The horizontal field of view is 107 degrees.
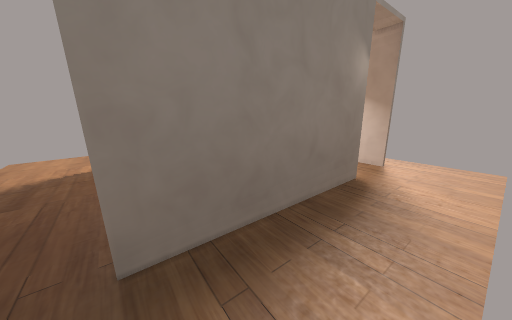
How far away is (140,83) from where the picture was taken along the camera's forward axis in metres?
1.09

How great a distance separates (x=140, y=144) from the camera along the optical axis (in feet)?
3.77

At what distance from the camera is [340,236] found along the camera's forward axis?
159.3cm

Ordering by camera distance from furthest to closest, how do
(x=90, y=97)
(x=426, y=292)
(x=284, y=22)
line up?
(x=284, y=22)
(x=426, y=292)
(x=90, y=97)

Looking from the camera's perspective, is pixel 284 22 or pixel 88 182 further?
pixel 88 182

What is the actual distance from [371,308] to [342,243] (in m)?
0.52

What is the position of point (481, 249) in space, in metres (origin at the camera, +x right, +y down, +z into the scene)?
(1.657, 0.658, 1.418)

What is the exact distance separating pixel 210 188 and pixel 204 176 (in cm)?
11.3

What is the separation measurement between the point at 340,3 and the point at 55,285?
3299 mm

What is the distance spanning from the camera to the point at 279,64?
1.67 m

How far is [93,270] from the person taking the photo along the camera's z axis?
4.232 ft

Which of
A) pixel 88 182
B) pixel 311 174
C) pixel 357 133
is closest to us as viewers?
pixel 311 174

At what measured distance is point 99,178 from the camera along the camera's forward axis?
3.479 feet

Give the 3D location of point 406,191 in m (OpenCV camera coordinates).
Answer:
(1.908, 0.399, 2.446)

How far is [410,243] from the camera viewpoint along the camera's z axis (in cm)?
149.5

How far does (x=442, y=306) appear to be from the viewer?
1.01 m

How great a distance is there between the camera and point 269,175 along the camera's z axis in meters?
1.84

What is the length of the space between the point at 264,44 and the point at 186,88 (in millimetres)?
753

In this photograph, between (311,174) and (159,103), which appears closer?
(159,103)

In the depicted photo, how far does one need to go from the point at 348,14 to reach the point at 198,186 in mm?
2409

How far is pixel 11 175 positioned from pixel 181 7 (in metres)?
4.64

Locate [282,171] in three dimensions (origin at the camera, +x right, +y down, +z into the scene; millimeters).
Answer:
(266, 116, 1940)
